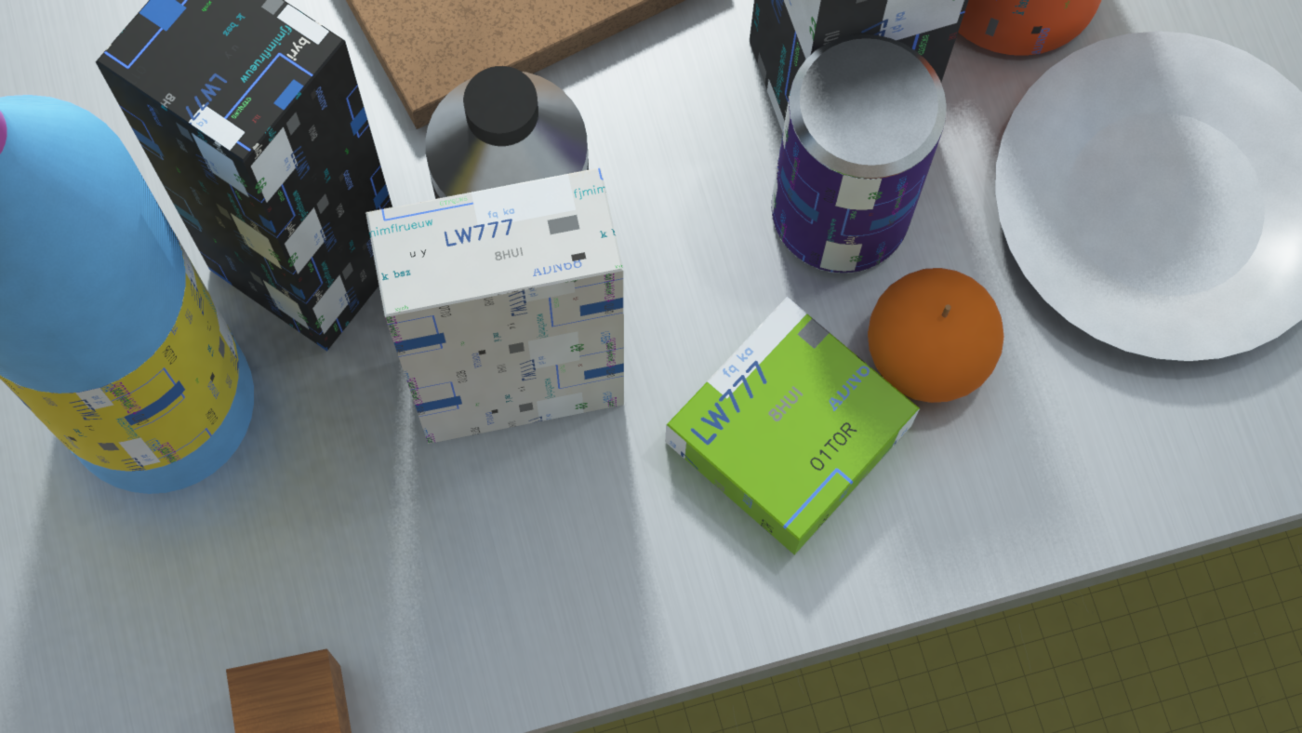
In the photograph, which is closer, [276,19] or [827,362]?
[276,19]

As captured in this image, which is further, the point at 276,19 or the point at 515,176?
the point at 515,176

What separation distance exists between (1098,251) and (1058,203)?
30 millimetres

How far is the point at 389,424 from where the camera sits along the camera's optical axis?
0.945 meters

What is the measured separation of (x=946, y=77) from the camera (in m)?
1.002

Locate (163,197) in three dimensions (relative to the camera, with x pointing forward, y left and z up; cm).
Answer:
(97.8, 23.1, 8.0)

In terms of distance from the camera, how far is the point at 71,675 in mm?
909

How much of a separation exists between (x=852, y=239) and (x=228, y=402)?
0.284m

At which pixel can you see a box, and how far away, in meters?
[790, 424], 0.916 meters

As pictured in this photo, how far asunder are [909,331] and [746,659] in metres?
0.161

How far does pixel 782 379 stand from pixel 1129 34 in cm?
24.6

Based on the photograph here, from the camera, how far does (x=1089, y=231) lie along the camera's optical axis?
0.974 meters

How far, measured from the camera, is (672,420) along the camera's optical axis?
0.916 metres

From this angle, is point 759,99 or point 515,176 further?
point 759,99

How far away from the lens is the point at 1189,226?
3.199 ft

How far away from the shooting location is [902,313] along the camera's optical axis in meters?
0.910

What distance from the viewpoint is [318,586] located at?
3.025 feet

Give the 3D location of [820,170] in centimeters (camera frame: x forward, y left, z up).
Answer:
(86.7, -7.1, 8.2)
